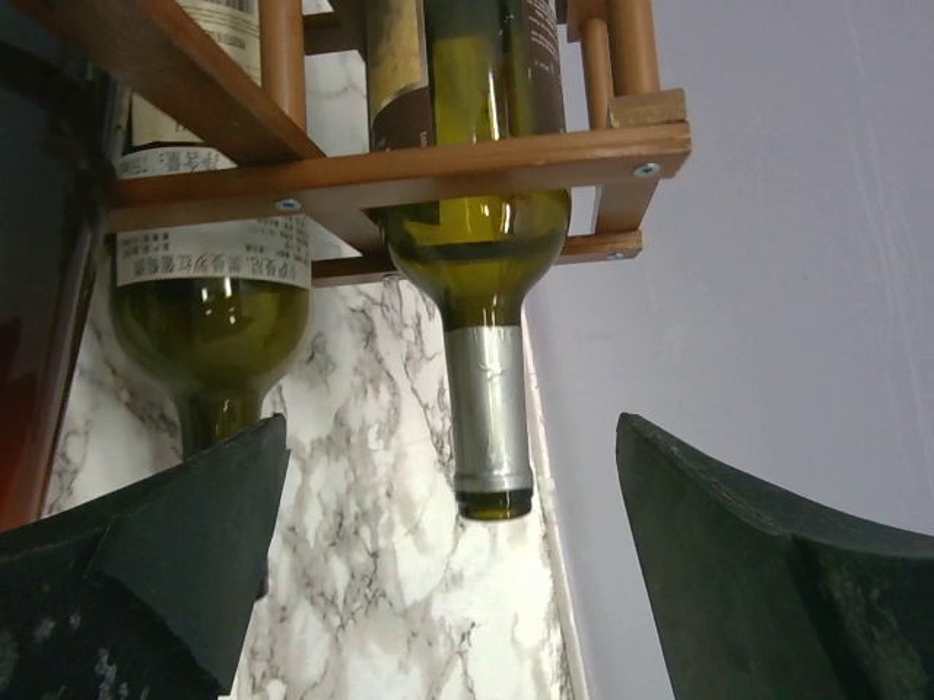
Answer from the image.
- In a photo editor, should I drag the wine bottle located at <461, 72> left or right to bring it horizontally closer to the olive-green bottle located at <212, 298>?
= left
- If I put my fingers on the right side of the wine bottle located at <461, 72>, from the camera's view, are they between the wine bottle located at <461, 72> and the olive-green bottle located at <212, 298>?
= no
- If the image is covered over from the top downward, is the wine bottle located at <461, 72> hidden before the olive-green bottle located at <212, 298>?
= yes
